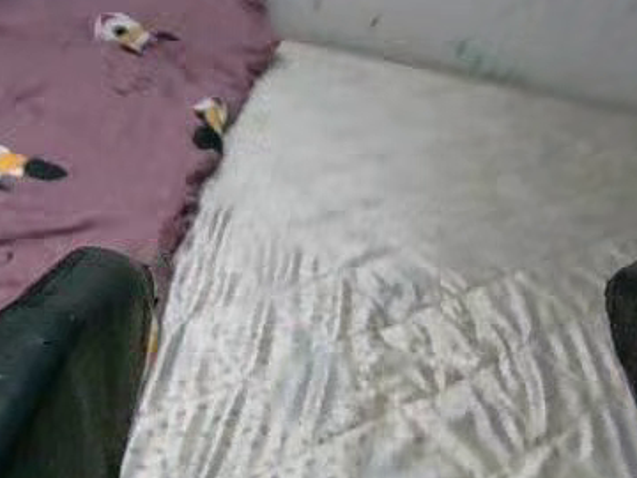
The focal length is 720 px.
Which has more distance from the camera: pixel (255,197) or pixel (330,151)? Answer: pixel (330,151)
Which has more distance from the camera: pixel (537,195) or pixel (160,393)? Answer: pixel (537,195)
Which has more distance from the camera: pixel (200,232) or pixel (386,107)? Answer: pixel (386,107)
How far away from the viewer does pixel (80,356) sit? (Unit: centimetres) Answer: 7.5
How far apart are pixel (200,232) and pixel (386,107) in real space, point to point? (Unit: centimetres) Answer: 51.8
